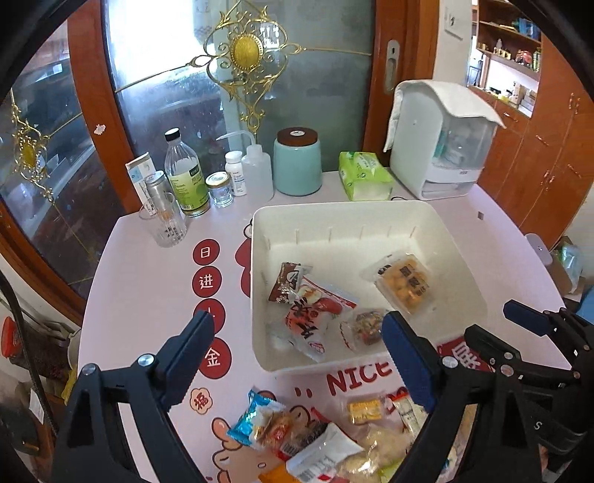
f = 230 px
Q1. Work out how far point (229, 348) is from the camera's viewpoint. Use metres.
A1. 0.297 metres.

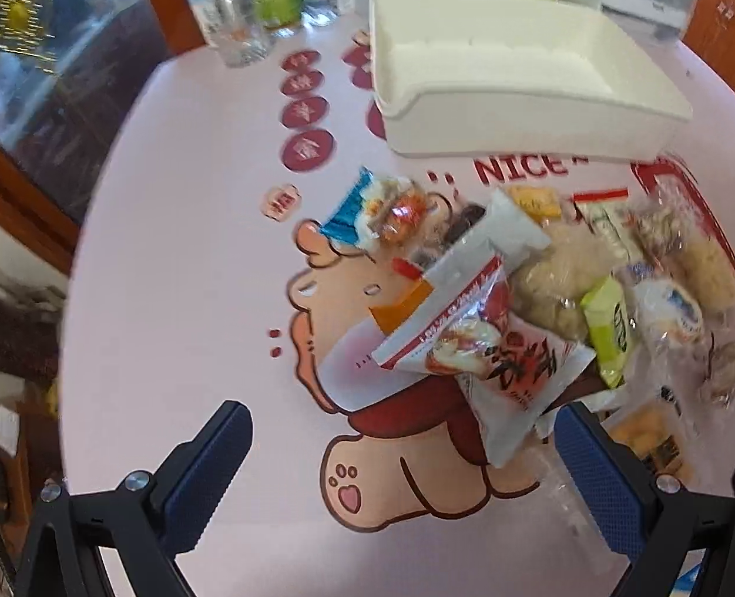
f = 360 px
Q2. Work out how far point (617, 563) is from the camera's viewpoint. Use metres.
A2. 0.166 metres.

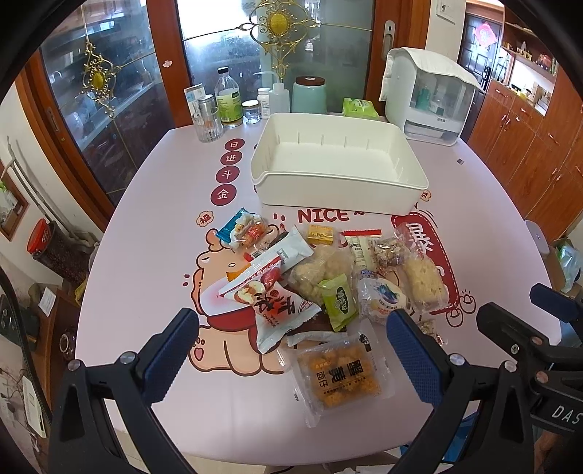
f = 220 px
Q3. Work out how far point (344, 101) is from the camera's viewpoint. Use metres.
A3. 0.593 metres.

